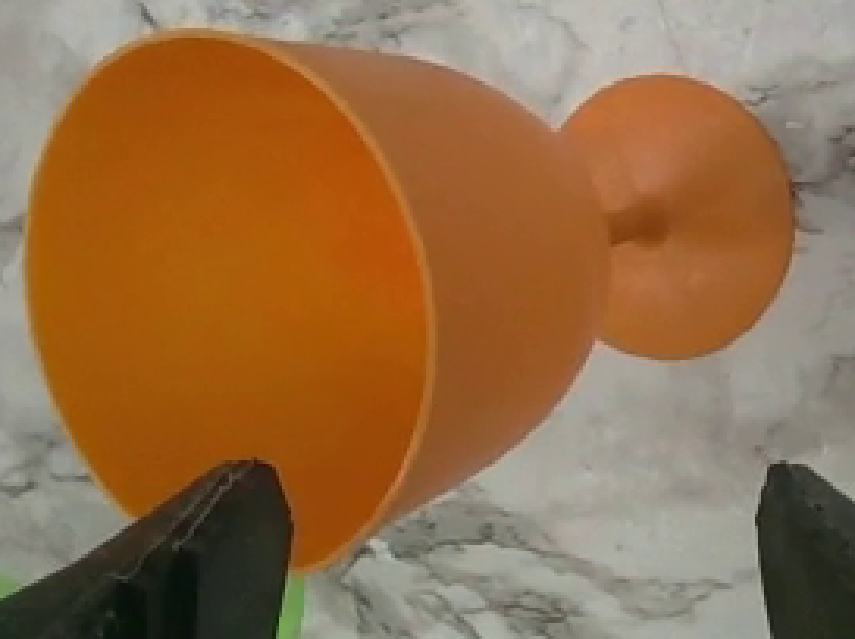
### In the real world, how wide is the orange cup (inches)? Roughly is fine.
Somewhere near 3 inches.

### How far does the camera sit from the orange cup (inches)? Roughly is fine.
Roughly 9 inches from the viewpoint.

